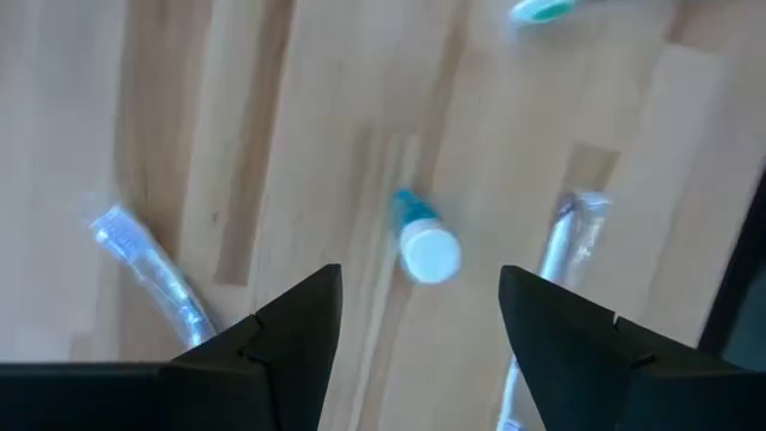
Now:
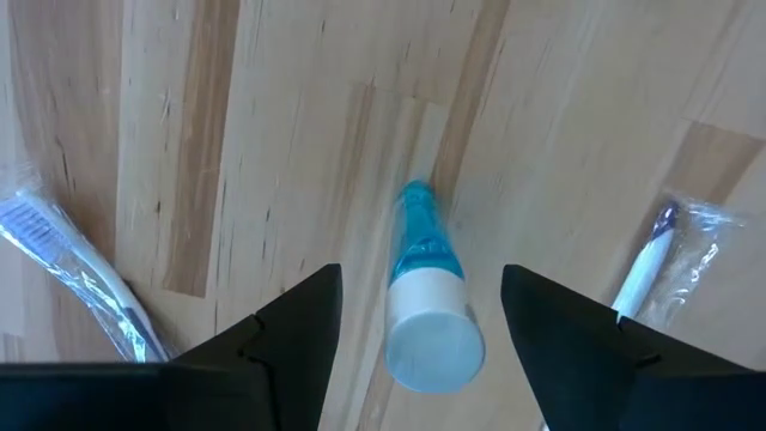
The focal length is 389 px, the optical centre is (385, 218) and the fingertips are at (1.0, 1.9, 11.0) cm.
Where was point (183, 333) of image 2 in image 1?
[229, 316]
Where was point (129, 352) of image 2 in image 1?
[187, 334]
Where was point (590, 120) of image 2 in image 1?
[511, 144]
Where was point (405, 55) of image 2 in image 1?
[391, 105]
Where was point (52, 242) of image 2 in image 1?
[132, 248]
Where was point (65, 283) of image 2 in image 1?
[139, 280]
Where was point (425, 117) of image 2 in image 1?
[406, 145]
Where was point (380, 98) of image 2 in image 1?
[375, 134]
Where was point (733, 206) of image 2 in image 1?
[608, 192]
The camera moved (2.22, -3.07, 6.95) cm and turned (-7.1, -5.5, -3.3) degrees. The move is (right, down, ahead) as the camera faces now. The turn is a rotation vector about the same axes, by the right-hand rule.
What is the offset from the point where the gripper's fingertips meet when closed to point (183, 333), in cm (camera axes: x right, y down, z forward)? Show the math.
In image 1: (229, 316)
Lens distortion: small
Without the rotation = (229, 316) rotated by (7.1, 5.5, 3.3) degrees = (270, 256)
Parallax in x = 270 - 183 = 87 px
Pixels from centre = 270 - 385 = -115 px
Depth = (focal length × move right - pixels from centre × move ahead) / parallax = (389 × 2.22 - (-115) × 6.95) / 87 = (863.58 - (-799.25)) / 87 = 1662.83 / 87 = 19.1 cm
Right of the camera = (x - centre x) × depth / focal length = (183 - 385) × 19.1 / 389 = -9.9 cm
Down from the camera = (y - centre y) × depth / focal length = (333 - 218) × 19.1 / 389 = 5.6 cm
Offset = (right, down, depth) - fingertips = (-9.9, 5.6, 19.1) - (1.0, 1.9, 11.0) = (-10.9, 3.7, 8.1) cm
Between the fingers? no
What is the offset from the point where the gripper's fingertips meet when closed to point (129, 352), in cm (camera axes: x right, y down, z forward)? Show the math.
In image 1: (187, 334)
Lens distortion: small
Without the rotation = (187, 334) rotated by (7.1, 5.5, 3.3) degrees = (232, 270)
Parallax in x = 232 - 129 = 103 px
Pixels from centre = 232 - 385 = -153 px
Depth = (focal length × move right - pixels from centre × move ahead) / parallax = (389 × 2.22 - (-153) × 6.95) / 103 = (863.58 - (-1063.35)) / 103 = 1926.93 / 103 = 18.7 cm
Right of the camera ≈ -12.5 cm
Down from the camera ≈ 6.5 cm
Offset = (right, down, depth) - fingertips = (-12.5, 6.5, 18.7) - (1.0, 1.9, 11.0) = (-13.5, 4.6, 7.7) cm
Between the fingers? no
